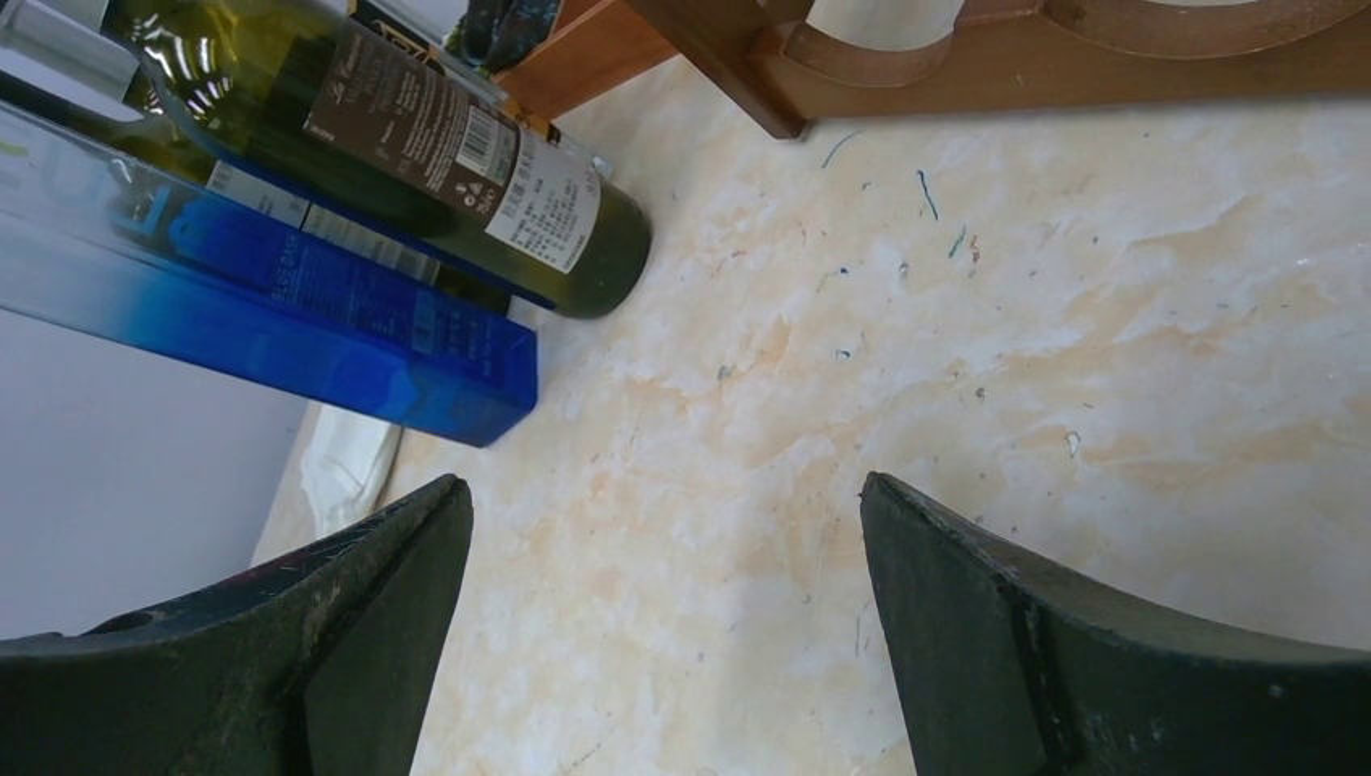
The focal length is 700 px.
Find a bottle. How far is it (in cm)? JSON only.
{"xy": [293, 92], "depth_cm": 25.4}
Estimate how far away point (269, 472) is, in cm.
79.4
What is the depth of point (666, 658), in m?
0.26
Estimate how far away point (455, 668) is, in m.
0.37
